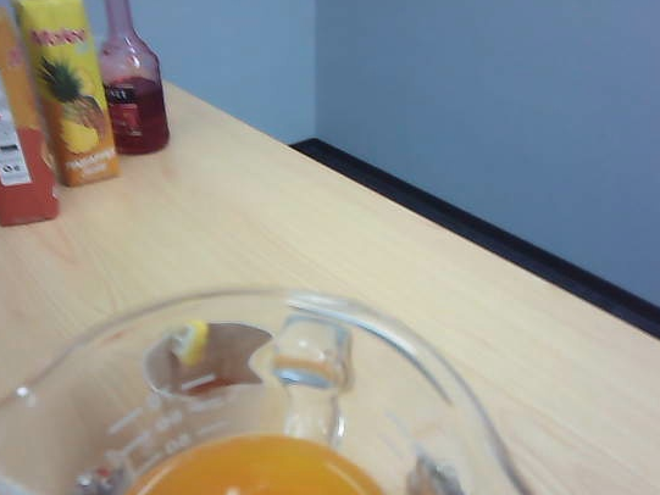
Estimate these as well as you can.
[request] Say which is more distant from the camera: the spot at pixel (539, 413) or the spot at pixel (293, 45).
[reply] The spot at pixel (293, 45)
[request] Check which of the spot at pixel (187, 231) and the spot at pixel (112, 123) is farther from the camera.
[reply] The spot at pixel (112, 123)
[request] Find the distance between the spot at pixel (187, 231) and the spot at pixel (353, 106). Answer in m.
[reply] 1.97 metres
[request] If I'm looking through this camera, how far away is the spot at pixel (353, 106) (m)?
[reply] 2.52 metres
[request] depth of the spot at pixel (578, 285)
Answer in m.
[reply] 1.86 metres
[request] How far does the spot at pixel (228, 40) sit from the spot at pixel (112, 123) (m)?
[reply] 1.58 metres
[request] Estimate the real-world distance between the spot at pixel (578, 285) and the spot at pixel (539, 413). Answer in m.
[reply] 1.55 metres
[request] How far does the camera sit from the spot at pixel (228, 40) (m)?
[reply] 2.25 metres
